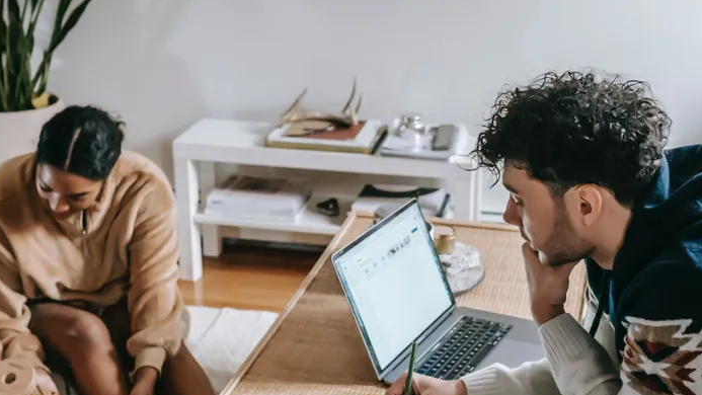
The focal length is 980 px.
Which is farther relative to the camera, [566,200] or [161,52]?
[161,52]

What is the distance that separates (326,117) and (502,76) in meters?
0.57

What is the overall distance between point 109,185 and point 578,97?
1.19 m

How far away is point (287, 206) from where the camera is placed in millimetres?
3084

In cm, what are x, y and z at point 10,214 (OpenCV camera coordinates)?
(-70, 4, 205)

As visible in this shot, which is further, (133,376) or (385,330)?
(133,376)

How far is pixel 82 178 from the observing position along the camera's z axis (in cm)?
195

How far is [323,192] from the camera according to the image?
131 inches

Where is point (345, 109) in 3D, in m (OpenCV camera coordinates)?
(-0.02, -0.28, 3.17)

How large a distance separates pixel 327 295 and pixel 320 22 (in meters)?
1.43

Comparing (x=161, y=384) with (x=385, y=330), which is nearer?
(x=385, y=330)

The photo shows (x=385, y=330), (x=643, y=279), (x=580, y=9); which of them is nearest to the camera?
(x=643, y=279)

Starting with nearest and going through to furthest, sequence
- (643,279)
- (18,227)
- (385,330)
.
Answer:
(643,279)
(385,330)
(18,227)

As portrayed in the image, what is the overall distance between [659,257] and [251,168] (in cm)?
233

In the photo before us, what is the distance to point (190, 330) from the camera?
2.79 meters

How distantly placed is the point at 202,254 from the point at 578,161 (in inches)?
89.6

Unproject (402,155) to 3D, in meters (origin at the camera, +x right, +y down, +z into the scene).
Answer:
(0.15, -0.12, 2.91)

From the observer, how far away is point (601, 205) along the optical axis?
124 centimetres

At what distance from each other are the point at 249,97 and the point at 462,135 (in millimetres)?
739

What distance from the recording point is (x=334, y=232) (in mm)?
3043

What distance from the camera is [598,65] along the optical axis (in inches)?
119

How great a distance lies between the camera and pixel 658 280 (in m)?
1.15

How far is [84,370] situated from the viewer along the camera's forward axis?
6.75ft
